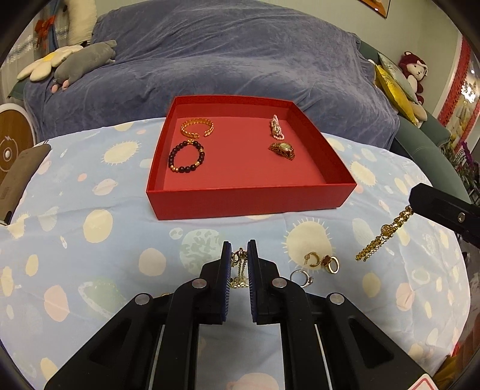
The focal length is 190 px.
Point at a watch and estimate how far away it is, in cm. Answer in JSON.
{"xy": [282, 149], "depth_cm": 28.0}
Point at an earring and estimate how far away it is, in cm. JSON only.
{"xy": [312, 258], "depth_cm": 19.3}
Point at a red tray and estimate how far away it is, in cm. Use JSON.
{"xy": [246, 202], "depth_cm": 19.2}
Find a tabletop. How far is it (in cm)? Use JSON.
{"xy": [99, 240], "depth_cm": 16.3}
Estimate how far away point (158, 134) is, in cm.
29.2
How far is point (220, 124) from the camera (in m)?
0.328
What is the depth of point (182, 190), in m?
0.162
